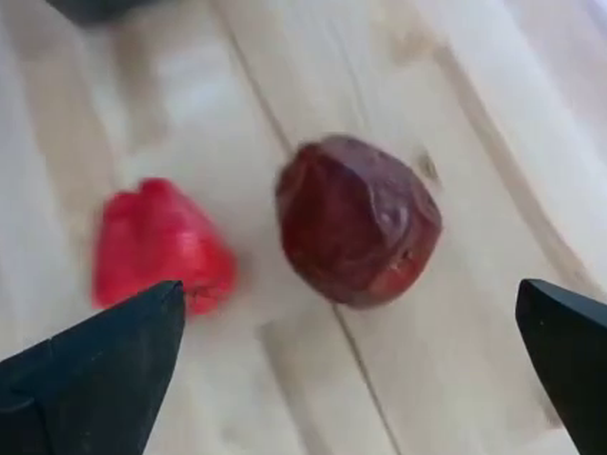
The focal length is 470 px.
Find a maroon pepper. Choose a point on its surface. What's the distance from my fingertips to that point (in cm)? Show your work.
Where the fingertips would meet: at (366, 309), depth ≈ 10.9 cm
Maroon pepper: at (360, 219), depth ≈ 19.7 cm
Forward = object depth - fingertip depth = 19.7 - 10.9 = 8.8 cm
Right of the fingertips ≈ 0.6 cm
Down from the fingertips ≈ -2.3 cm
Total distance = √(forward² + right² + down²) = √(8.8² + 0.6² + (-2.3)²) = 9.1 cm
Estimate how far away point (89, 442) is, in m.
0.070
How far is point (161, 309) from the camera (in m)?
0.093
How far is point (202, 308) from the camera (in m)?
0.238
